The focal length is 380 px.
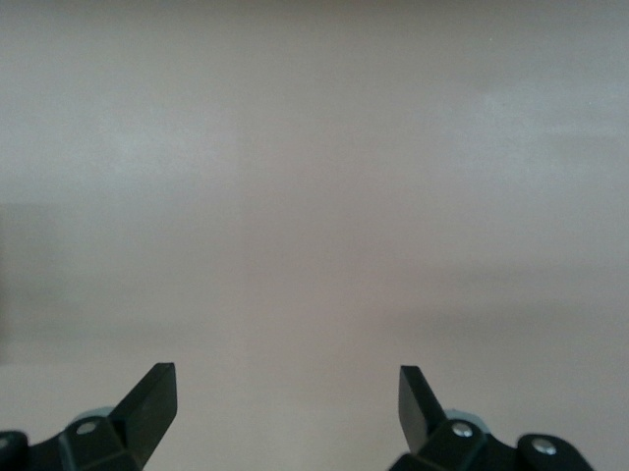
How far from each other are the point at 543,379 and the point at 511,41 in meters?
0.53

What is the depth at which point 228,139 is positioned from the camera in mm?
564

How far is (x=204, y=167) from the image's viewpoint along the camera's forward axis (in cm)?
56.9

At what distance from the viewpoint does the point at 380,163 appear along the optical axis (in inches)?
22.35

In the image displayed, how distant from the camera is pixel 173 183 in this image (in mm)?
572

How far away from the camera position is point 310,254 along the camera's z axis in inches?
23.05

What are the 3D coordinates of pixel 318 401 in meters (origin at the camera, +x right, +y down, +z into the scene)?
(0.003, 0.268, 0.615)

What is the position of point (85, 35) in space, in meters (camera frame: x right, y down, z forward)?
(-0.337, -0.293, 0.547)

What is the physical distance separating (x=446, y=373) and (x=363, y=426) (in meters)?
0.16

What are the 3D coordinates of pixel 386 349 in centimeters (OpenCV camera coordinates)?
(11.1, 18.0, 60.4)

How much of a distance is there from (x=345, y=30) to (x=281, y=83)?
0.390ft

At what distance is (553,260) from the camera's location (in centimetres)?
58.5

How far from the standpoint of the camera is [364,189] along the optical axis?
57.3 centimetres

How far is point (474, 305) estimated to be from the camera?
595 millimetres

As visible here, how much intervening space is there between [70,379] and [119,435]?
62.5 cm

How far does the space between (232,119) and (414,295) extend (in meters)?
0.39

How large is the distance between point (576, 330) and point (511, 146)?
311mm

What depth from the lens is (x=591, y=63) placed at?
1.795 feet
